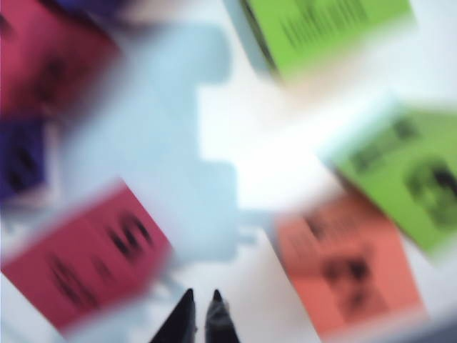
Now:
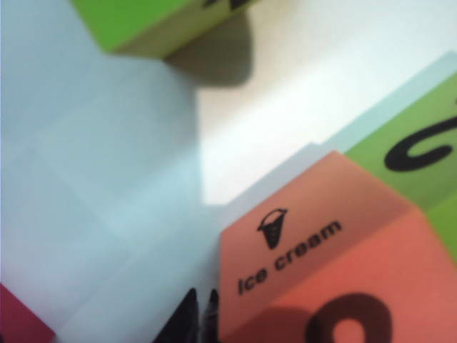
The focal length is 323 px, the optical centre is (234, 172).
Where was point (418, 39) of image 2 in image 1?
[423, 73]
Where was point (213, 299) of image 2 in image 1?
on the gripper
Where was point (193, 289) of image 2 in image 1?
on the gripper
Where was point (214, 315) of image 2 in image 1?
on the gripper
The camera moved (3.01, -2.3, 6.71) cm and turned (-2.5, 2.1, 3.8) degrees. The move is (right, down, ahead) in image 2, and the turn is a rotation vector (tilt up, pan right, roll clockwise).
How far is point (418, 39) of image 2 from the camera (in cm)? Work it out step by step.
Same point in image 1: (423, 73)
Lens distortion: small
Corrected for the turn = (423, 73) rotated by (2.5, -2.1, -3.8) degrees = (403, 48)
Parallax in x = 403 - 418 = -15 px
Pixels from centre = 403 - 234 = 169 px
Depth = (focal length × move right - pixels from centre × move ahead) / parallax = (323 × 3.01 - 169 × 6.71) / (-15) = (972.23 - 1133.99) / (-15) = -161.76 / (-15) = 10.8 cm
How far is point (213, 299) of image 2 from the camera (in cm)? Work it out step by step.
Same point in image 1: it moves with the camera, so can't triangulate
Estimated depth ≈ 9.0 cm
